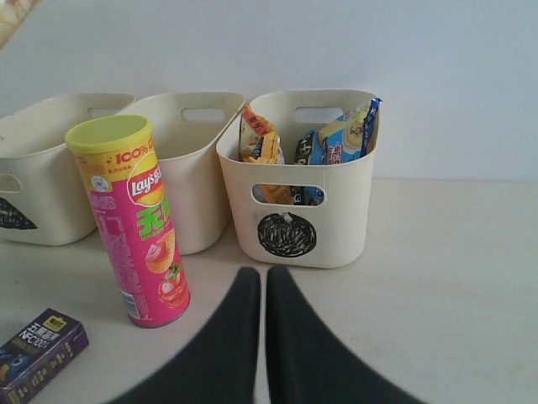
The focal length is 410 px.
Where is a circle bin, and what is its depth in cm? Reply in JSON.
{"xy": [336, 219], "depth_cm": 44.0}
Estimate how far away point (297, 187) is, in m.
0.459
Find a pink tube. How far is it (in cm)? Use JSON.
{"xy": [139, 227], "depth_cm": 37.5}
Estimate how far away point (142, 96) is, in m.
0.700
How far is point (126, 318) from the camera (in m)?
0.449
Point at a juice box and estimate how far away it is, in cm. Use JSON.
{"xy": [38, 349], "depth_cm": 38.5}
